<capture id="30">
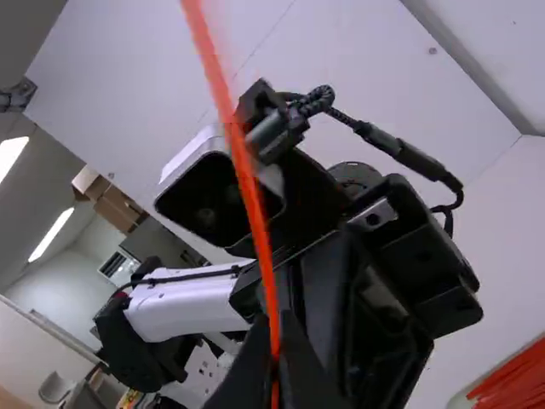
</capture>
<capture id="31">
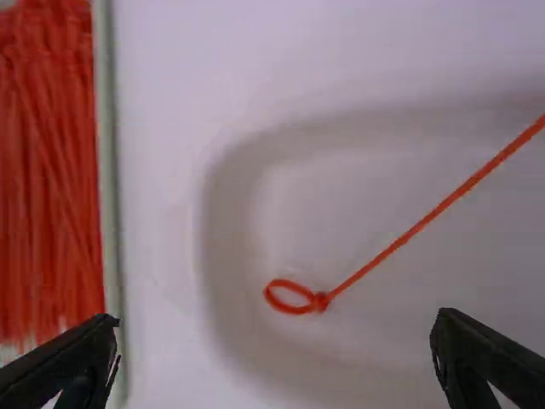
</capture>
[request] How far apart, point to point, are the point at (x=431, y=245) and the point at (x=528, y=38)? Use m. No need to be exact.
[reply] Just about 0.1 meters.
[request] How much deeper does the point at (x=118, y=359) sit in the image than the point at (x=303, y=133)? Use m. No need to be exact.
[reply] Close to 0.1 meters.
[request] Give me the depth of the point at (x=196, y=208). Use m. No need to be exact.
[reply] Somewhere near 0.2 meters.
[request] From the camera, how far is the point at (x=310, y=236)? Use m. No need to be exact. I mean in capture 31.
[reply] 0.2 meters, roughly.
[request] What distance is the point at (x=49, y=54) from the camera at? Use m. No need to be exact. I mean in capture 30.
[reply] It's 0.8 meters away.
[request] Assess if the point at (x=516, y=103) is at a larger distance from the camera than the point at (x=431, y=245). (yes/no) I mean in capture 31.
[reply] no
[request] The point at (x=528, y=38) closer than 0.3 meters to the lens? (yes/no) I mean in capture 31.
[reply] yes
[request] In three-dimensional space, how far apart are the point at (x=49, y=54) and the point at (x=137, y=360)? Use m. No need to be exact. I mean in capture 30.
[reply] Roughly 0.8 meters in a straight line.
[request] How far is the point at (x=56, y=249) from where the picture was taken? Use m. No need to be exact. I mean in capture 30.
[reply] 4.6 meters.
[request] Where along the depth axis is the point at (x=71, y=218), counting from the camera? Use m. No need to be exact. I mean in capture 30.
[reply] 4.2 meters, roughly.
